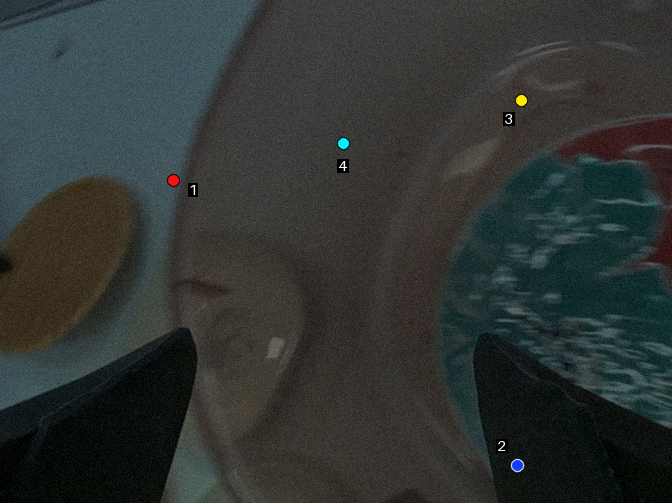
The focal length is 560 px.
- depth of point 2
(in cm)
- Roughly 10.8 centimetres.
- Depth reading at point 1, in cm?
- Roughly 50.0 centimetres.
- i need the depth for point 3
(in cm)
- Roughly 36.4 centimetres.
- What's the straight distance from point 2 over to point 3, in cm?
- Roughly 30.4 centimetres.
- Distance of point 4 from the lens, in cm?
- Roughly 42.3 centimetres.
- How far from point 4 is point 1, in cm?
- Roughly 16.8 centimetres.
